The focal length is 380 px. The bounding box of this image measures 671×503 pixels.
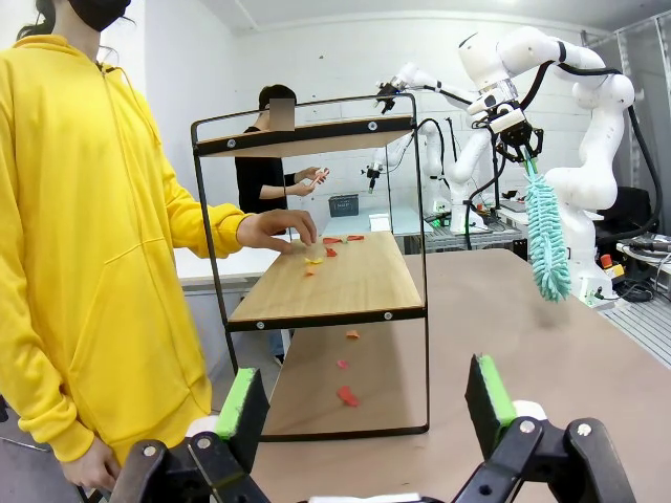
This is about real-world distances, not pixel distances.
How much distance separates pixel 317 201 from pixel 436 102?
60.53 inches

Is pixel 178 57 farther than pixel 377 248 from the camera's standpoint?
Yes

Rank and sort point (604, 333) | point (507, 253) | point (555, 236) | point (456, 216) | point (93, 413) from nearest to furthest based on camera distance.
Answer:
point (93, 413) → point (604, 333) → point (555, 236) → point (507, 253) → point (456, 216)

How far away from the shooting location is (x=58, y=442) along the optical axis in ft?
1.094

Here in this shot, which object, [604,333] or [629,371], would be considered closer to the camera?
[629,371]

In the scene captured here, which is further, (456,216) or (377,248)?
(456,216)

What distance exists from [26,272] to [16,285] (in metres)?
0.041

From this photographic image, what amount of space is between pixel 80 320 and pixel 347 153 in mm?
3383

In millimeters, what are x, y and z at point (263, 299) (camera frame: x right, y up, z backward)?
(-82, -48, -425)

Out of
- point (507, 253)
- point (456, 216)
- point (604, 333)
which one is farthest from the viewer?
point (456, 216)

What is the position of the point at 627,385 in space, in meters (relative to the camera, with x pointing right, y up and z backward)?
(0.404, -0.177, -0.394)

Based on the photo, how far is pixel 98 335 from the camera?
42.2 cm

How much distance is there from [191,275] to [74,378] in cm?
94.8

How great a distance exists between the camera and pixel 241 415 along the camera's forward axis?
124 millimetres

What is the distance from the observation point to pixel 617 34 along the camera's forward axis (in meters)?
2.492

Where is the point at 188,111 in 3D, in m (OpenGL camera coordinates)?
(-0.989, 0.976, -2.289)

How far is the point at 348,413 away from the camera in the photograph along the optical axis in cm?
45.5

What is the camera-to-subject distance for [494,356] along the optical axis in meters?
0.539

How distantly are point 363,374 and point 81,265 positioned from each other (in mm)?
419

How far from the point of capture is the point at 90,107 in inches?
16.67

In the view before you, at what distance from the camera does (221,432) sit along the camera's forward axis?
0.373ft

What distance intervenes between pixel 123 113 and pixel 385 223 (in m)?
1.628

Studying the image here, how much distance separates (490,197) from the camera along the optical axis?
281.1cm
